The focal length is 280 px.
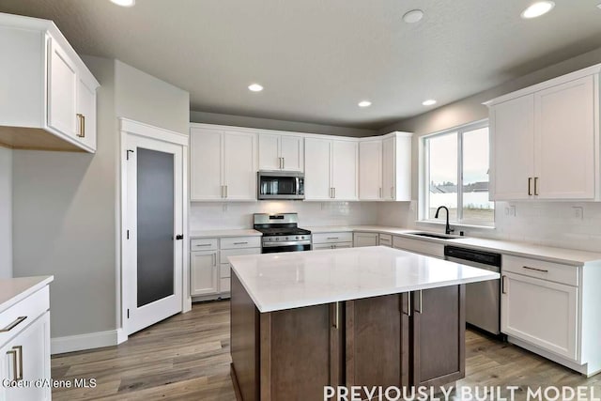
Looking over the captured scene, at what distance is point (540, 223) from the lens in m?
2.86

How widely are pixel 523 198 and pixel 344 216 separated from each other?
2.88 meters

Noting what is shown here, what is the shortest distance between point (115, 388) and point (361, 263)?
2012 mm

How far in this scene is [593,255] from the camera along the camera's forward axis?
90.2 inches

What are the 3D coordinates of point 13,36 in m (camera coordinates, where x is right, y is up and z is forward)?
(-1.67, 0.96, 1.65)

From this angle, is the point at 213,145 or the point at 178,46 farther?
the point at 213,145

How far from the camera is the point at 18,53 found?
5.45 ft

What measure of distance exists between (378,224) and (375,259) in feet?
10.7

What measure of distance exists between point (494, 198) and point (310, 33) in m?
2.47

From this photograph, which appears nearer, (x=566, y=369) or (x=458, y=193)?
(x=566, y=369)

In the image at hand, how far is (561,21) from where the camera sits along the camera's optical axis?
207 centimetres

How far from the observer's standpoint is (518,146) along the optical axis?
274 centimetres

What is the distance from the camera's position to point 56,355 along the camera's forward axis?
249 cm

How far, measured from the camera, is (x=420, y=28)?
216 centimetres

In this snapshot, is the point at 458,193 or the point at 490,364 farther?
the point at 458,193

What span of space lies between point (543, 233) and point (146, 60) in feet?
13.8

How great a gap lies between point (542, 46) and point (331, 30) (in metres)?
1.83

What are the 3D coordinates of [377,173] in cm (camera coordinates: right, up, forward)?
(129, 46, 479)

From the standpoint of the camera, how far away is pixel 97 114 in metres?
2.60

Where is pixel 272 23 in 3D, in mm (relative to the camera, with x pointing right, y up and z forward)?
(-207, 1317, 2117)

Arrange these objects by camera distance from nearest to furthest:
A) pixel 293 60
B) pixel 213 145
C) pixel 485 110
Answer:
pixel 293 60, pixel 485 110, pixel 213 145

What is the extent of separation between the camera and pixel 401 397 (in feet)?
5.84

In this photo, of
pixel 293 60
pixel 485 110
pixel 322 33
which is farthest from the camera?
pixel 485 110
